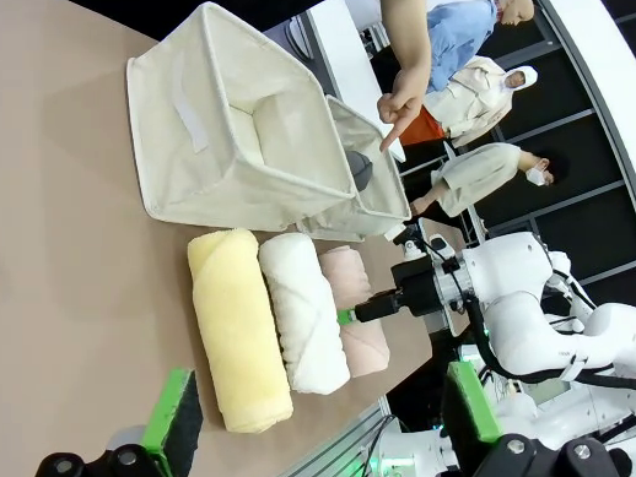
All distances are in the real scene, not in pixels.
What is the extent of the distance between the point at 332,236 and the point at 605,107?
3.95m

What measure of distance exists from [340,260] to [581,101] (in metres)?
4.13

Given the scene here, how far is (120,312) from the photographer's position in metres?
0.38

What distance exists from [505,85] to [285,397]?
320.9 centimetres

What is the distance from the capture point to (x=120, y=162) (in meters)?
0.44

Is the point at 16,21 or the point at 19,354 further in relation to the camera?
the point at 16,21

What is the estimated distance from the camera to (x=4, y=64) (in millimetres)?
330

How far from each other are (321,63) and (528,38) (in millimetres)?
3632

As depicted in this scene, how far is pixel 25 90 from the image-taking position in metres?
0.35

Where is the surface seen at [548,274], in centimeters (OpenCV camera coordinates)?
(34.1, 5.1, 60.0)

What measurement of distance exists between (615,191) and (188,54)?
14.389 ft

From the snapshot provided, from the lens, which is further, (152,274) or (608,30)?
(608,30)

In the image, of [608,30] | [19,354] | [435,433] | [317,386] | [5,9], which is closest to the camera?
[19,354]

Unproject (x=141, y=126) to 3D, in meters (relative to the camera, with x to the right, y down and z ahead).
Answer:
(-0.199, -0.128, 0.468)

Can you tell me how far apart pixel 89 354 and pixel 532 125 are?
4.46 meters

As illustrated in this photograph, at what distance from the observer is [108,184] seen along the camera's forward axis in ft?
1.37

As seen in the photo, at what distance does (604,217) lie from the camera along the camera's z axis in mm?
3696

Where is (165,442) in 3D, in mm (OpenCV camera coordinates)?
(-38, 50, 98)

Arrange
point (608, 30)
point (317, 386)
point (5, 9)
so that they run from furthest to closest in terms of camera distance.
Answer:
point (608, 30) → point (317, 386) → point (5, 9)

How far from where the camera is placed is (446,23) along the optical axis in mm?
1832

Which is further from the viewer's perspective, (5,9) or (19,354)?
(5,9)

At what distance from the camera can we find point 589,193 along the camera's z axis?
374.5cm

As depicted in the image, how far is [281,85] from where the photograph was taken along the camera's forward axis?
26.08 inches
